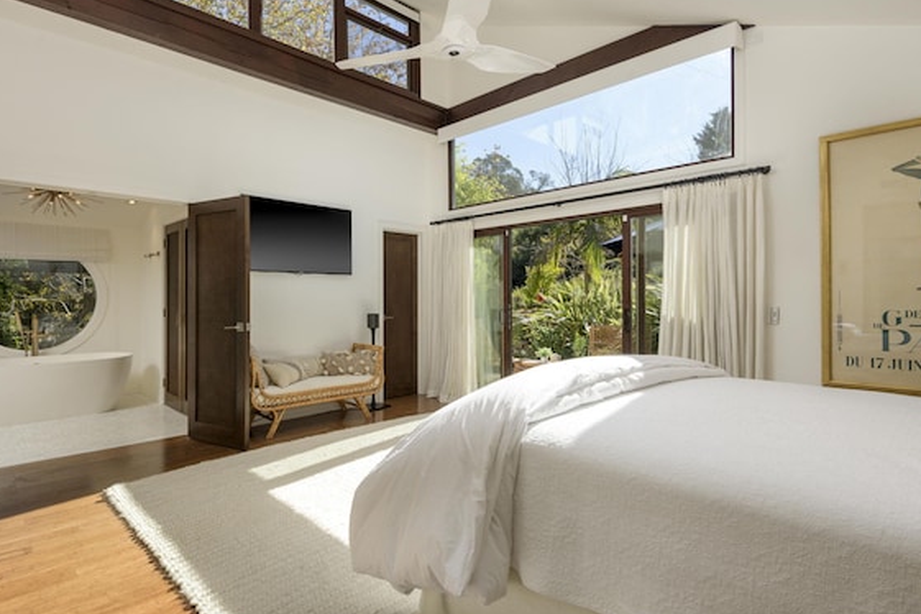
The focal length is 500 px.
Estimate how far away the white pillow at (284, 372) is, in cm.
438.3
